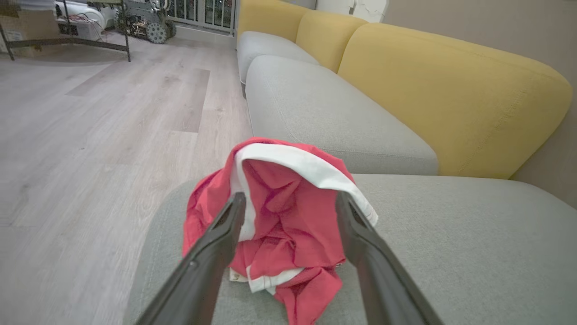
What is the distance between the camera and the point at (262, 219)? Tell me briefly. -> 0.238 metres, roughly.
How far does the camera sit from the grey seat at (451, 253)? Tell me briefly. -> Roughly 0.356 metres from the viewpoint.
Of the red clothing at (288, 235) and the point at (194, 198), which lies nearer to the camera? Tell me briefly. -> The red clothing at (288, 235), I think.
the point at (263, 107) vs the point at (101, 30), which is further away
Tell me briefly. -> The point at (101, 30), it's more distant.
Estimate depth: the point at (125, 250). Tell me briefly. -> Its depth is about 0.622 metres.
What is the distance between the camera and the point at (352, 35)? Tell me briefly. -> Depth: 1.589 metres.
how far away is the point at (433, 216) from the camera in this shot
Tell me briefly. -> That's 0.424 metres.
Next, the distance between the point at (263, 107) and the red clothing at (288, 235). Tell me briefly. -> About 0.755 metres apart.
